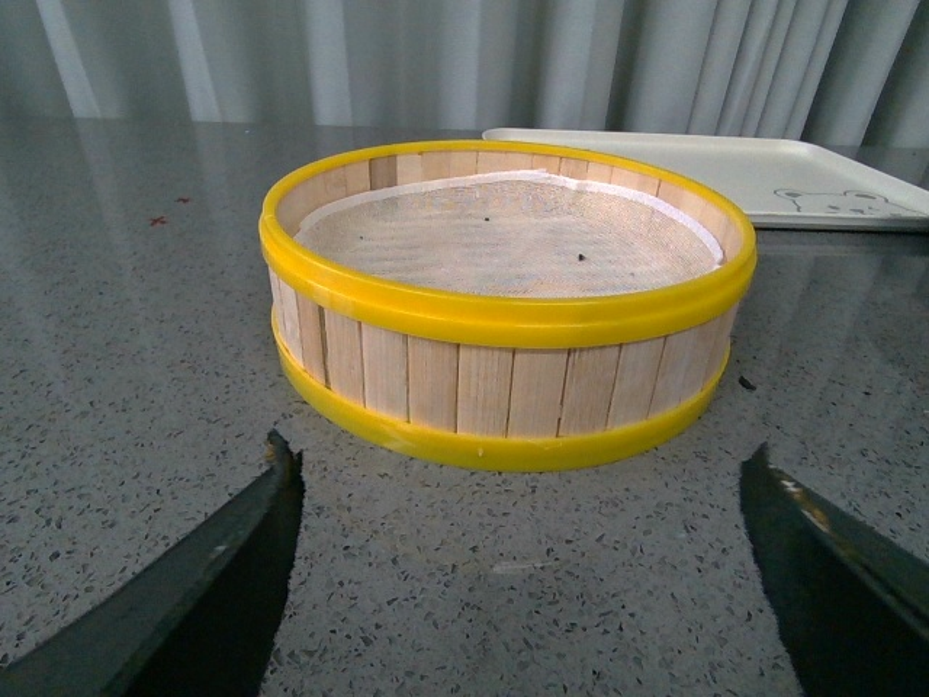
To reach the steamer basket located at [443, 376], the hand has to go left.
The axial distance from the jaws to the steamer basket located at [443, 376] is 3.4 inches.
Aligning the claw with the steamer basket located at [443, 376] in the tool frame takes 0.6 inches to the left and 1.3 inches down.
